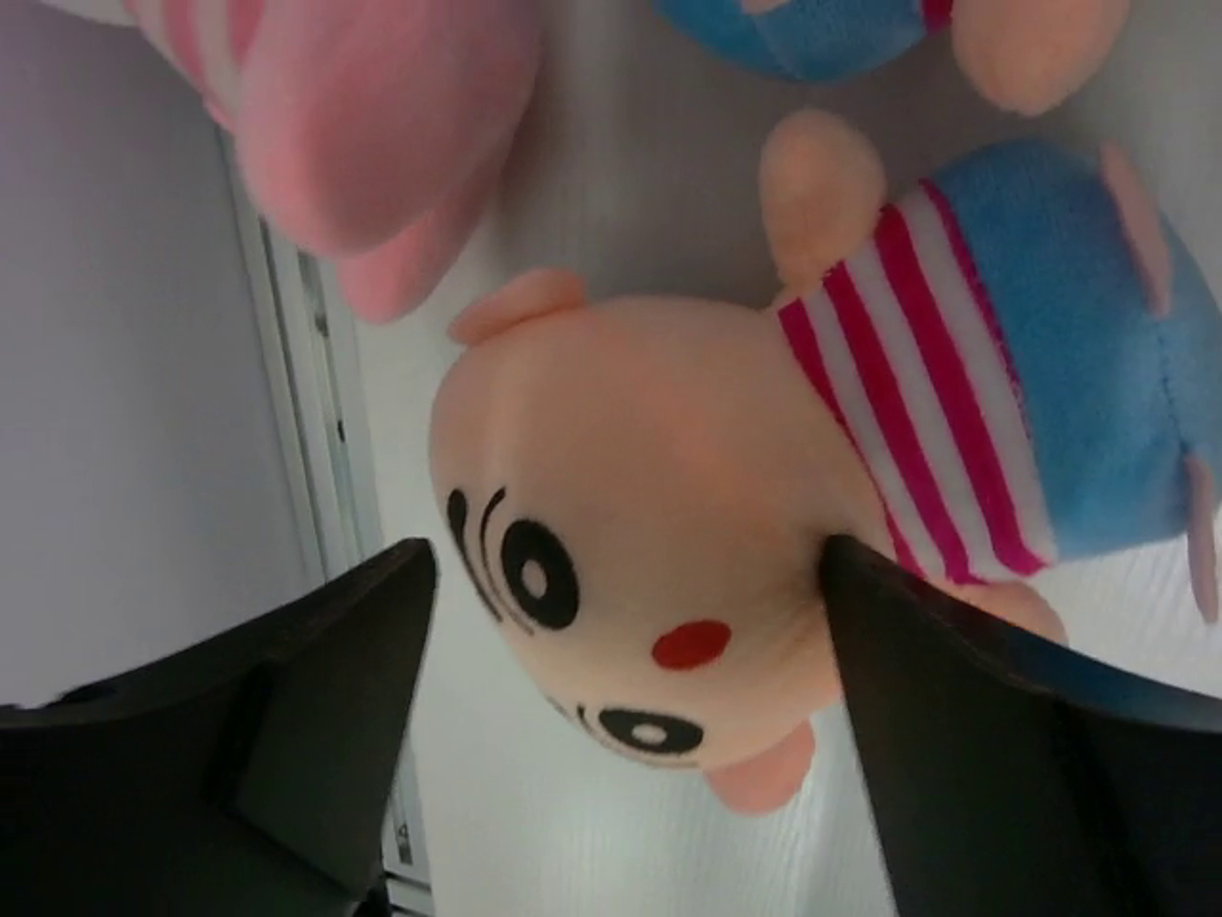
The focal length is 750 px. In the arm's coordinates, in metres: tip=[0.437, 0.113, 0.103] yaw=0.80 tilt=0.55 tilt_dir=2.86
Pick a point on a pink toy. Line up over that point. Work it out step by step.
Pink toy: pixel (371, 113)
Spot straight below the gripper: (625, 555)
Offset right in the image ≈ -0.046 m
Offset up in the image ≈ 0.082 m
Image right, in the arm's axes = (cos(yaw), sin(yaw)) = (cos(0.80), sin(0.80)) = (0.697, 0.717)
Image up, in the arm's axes = (-sin(yaw), cos(yaw)) = (-0.717, 0.697)
Move = offset right × image right + offset up × image up = -0.046 × (0.697, 0.717) + 0.082 × (-0.717, 0.697) = (-0.091, 0.024) m
New position = tip + move = (0.437, 0.113) + (-0.091, 0.024) = (0.346, 0.137) m
Distance to move = √((-0.091)² + 0.024²) = 0.094 m
Lined up before the move (within 0.02 m)? 0.094 ≥ 0.02, so no
